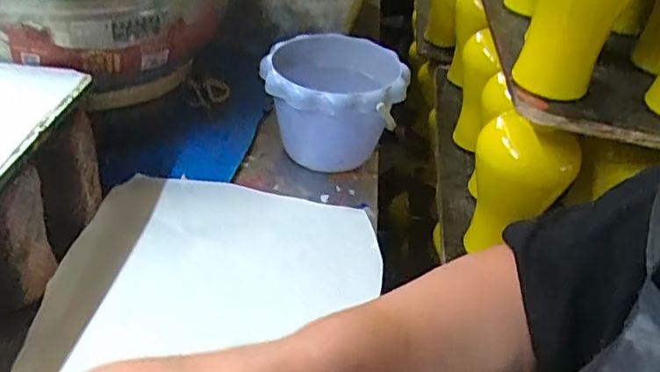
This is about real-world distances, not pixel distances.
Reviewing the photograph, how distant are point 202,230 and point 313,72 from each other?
288 mm

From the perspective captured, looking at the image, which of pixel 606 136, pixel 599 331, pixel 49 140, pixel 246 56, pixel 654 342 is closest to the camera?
pixel 654 342

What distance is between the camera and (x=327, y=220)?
0.598m

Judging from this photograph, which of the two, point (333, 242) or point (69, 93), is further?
point (333, 242)

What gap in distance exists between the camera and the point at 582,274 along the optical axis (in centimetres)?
34.0

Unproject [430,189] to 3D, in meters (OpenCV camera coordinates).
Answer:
(0.223, 0.007, 1.271)

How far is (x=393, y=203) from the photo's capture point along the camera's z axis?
1292 millimetres

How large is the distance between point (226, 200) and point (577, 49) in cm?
40.0

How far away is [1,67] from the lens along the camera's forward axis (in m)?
0.496

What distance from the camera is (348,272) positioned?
553 mm

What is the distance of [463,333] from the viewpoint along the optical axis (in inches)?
12.30

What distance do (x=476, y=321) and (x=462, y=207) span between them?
1.553 ft

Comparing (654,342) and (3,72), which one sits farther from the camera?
(3,72)

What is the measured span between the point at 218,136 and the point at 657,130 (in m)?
0.463

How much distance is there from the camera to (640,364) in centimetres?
21.1

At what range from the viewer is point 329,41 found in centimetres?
68.6

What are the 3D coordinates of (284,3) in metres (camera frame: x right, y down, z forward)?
(-0.064, -0.259, 0.811)

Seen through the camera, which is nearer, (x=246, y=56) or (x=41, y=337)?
(x=41, y=337)

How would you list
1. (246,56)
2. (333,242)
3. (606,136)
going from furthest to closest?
(246,56) > (333,242) > (606,136)

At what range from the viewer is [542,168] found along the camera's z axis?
56.5 centimetres

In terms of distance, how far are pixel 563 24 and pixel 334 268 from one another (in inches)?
12.49

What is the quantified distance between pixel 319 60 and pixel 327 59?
0.011 meters

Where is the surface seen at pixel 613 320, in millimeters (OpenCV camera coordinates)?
(168, 80, 339)
